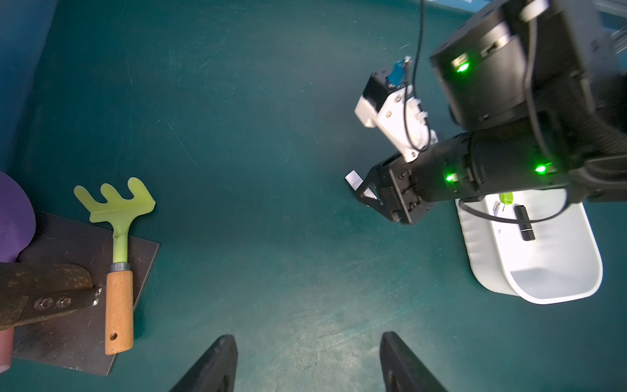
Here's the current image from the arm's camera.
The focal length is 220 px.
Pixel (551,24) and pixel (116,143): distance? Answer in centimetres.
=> Around 41.8 centimetres.
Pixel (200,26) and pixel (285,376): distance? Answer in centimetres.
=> Around 48.9 centimetres.
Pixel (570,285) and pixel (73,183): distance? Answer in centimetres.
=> Around 66.6 centimetres.
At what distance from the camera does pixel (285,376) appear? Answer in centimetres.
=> Around 26.5 centimetres.
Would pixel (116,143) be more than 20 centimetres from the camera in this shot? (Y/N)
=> Y.
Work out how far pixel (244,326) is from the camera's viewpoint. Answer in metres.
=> Around 0.269 metres.
